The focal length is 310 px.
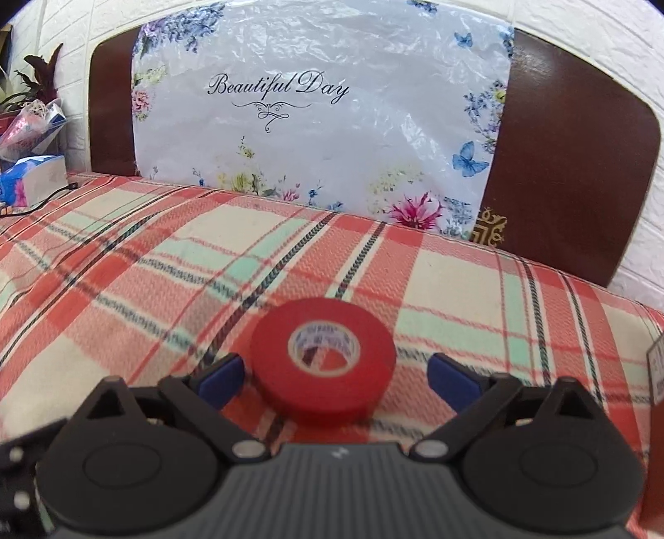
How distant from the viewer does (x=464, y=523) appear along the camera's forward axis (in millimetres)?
35

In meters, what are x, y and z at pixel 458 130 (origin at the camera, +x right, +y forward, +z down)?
(0.111, 0.249, -0.146)

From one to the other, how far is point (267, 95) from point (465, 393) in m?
0.319

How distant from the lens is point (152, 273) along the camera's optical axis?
0.191 metres

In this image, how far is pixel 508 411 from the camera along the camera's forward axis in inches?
2.86

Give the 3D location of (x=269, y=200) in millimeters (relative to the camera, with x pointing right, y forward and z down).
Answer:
(-74, 311, -90)

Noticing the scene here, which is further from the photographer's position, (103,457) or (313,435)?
(313,435)

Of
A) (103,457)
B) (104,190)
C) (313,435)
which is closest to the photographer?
(103,457)

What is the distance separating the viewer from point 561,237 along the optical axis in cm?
26.7

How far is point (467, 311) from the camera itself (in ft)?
0.657

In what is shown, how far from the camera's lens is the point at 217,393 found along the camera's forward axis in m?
0.099

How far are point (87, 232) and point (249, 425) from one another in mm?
259

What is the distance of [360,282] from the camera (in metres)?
0.212

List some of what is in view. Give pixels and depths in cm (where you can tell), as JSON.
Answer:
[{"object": "brown box", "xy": [658, 415]}, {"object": "red tape roll", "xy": [322, 357], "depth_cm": 14.1}]

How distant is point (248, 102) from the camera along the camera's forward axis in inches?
11.10

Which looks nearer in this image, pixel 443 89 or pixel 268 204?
pixel 443 89

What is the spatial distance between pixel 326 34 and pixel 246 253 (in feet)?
0.744

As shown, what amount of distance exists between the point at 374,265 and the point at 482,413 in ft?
0.555
